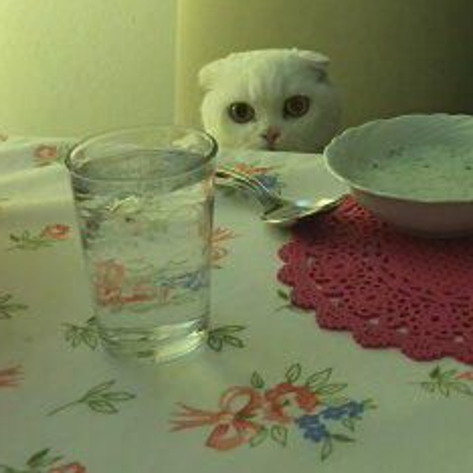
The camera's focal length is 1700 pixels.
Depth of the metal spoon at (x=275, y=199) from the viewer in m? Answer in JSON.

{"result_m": 1.39}

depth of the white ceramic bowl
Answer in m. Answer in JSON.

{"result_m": 1.40}

